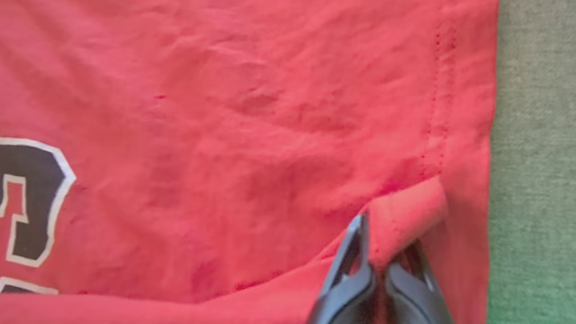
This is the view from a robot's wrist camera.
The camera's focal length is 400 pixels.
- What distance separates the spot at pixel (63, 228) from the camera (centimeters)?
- Around 15 centimeters.
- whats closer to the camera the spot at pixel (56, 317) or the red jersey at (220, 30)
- The spot at pixel (56, 317).
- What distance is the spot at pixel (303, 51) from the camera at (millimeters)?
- Around 134 millimeters.
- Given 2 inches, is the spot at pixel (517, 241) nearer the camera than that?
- No.
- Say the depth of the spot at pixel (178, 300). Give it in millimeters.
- Around 122 millimeters.
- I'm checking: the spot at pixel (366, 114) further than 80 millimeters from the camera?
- Yes.
